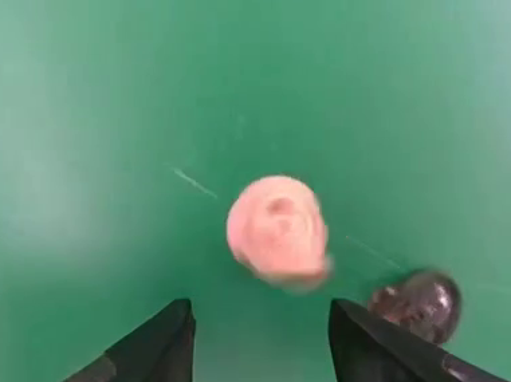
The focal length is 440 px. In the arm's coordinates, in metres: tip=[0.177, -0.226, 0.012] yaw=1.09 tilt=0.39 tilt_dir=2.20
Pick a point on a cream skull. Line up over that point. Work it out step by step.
Cream skull: at (278, 231)
Spot straight below the gripper: (250, 313)
Error right in the picture ≈ 0.006 m
Error up in the picture ≈ 0.022 m
Picture right, in the arm's axes = (cos(yaw), sin(yaw)) = (cos(1.09), sin(1.09)) = (0.462, 0.887)
Picture up, in the arm's axes = (-sin(yaw), cos(yaw)) = (-0.887, 0.462)
Move = error right × picture right + error up × picture up = 0.006 × (0.462, 0.887) + 0.022 × (-0.887, 0.462) = (-0.017, 0.015) m
New position = tip + move = (0.177, -0.226) + (-0.017, 0.015) = (0.160, -0.211) m
Distance to move = √((-0.017)² + 0.015²) = 0.023 m
Already lined up (within 0.02 m)? 0.023 ≥ 0.02, so no
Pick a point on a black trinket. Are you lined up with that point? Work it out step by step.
Black trinket: at (416, 302)
Spot straight below the gripper: (250, 313)
Error right in the picture ≈ 0.043 m
Error up in the picture ≈ 0.003 m
Picture right, in the arm's axes = (cos(yaw), sin(yaw)) = (cos(1.09), sin(1.09)) = (0.462, 0.887)
Picture up, in the arm's axes = (-sin(yaw), cos(yaw)) = (-0.887, 0.462)
Move = error right × picture right + error up × picture up = 0.043 × (0.462, 0.887) + 0.003 × (-0.887, 0.462) = (0.017, 0.040) m
New position = tip + move = (0.177, -0.226) + (0.017, 0.040) = (0.194, -0.186) m
Distance to move = √(0.017² + 0.040²) = 0.043 m
Lined up (within 0.02 m)? 0.043 ≥ 0.02, so no
